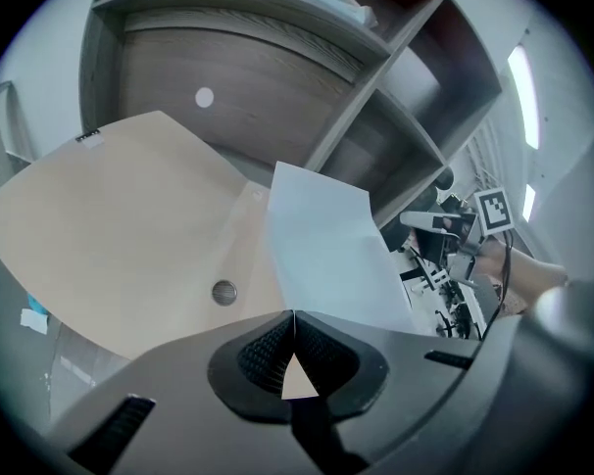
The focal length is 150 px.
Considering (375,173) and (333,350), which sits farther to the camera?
(375,173)

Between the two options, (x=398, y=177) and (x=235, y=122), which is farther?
(x=398, y=177)

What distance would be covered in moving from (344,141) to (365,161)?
87 millimetres

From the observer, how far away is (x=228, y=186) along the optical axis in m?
0.234

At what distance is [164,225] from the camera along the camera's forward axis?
126mm

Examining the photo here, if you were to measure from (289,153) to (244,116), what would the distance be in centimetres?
15.0

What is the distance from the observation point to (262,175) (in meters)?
0.332

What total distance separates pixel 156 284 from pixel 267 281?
0.124 m

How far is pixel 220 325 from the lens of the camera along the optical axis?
0.400ft

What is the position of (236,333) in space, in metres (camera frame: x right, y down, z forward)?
(-0.032, 0.051, 0.067)

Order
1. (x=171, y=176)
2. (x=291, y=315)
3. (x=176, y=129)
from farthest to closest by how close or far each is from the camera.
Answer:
(x=176, y=129)
(x=171, y=176)
(x=291, y=315)

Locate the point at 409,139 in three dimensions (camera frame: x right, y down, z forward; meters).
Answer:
(0.312, -0.270, 0.310)

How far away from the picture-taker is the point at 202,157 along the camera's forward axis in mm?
211

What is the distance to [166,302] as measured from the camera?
98 mm

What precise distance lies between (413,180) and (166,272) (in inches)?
20.26

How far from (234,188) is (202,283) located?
0.176 metres

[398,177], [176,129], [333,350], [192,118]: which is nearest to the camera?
[333,350]

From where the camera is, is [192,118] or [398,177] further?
[398,177]

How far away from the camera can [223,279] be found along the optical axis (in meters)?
0.152

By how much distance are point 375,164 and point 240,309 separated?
48.2cm

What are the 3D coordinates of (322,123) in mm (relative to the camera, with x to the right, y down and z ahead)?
(66, -280, 310)

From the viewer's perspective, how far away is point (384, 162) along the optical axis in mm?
376

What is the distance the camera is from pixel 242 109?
274mm
